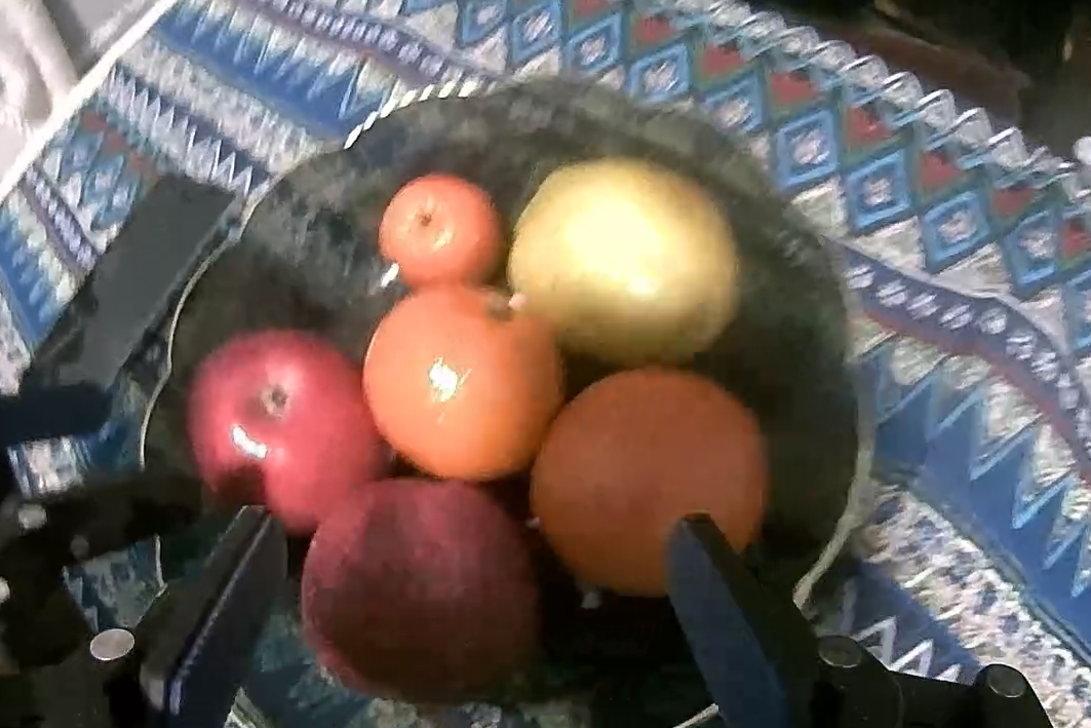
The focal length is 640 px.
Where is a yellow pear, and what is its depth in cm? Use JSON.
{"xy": [626, 261], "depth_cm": 17.4}
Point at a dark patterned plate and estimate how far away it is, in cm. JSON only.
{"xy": [806, 312], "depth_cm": 16.6}
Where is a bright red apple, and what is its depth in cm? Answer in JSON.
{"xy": [277, 425], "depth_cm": 18.8}
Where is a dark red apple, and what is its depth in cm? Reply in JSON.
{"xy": [421, 589], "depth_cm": 14.8}
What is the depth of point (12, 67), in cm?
34.5
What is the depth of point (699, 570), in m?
0.096
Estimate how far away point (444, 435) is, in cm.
18.1
